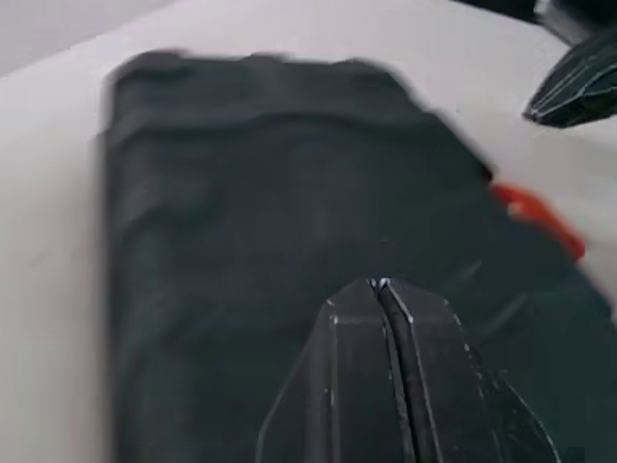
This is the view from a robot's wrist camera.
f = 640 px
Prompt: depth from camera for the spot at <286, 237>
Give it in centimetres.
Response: 19.2

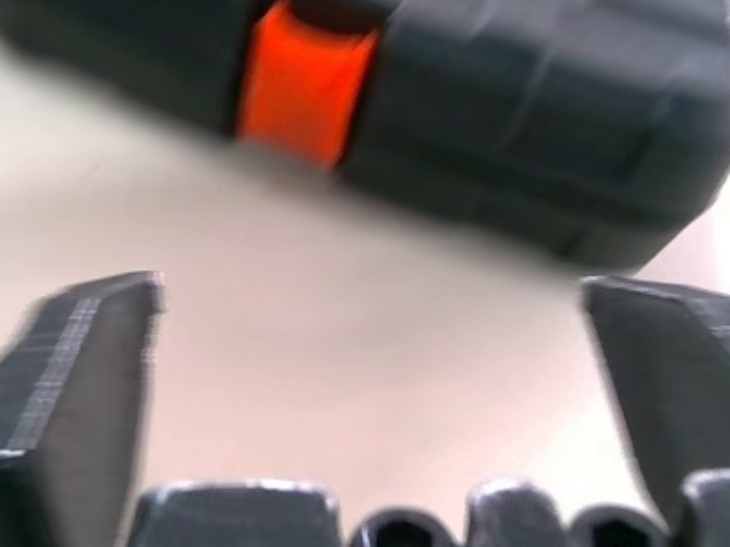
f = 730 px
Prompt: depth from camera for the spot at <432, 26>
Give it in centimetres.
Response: 18.0

